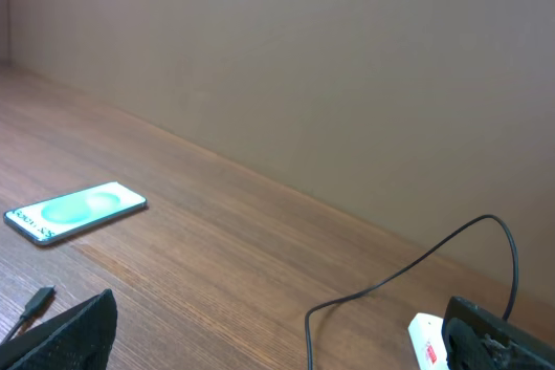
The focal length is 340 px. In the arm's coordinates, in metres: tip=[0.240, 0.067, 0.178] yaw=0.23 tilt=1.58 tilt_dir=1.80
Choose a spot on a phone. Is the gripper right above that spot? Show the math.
Phone: pixel (51, 219)
Spot straight below the gripper: below the picture
Gap right in the picture ~ -0.209 m
Gap up in the picture ~ 0.251 m
Picture right, in the arm's axes = (cos(yaw), sin(yaw)) = (cos(0.23), sin(0.23)) = (0.974, 0.228)
Picture up, in the arm's axes = (-sin(yaw), cos(yaw)) = (-0.228, 0.974)
Move = gap right * picture right + gap up * picture up = -0.209 * (0.974, 0.228) + 0.251 * (-0.228, 0.974) = (-0.261, 0.197) m
Goal = tip + move = (0.240, 0.067) + (-0.261, 0.197) = (-0.021, 0.264) m
Distance to move = sqrt((-0.261)**2 + 0.197**2) = 0.327 m
Lined up (within 0.02 m)? 0.327 >= 0.02, so no
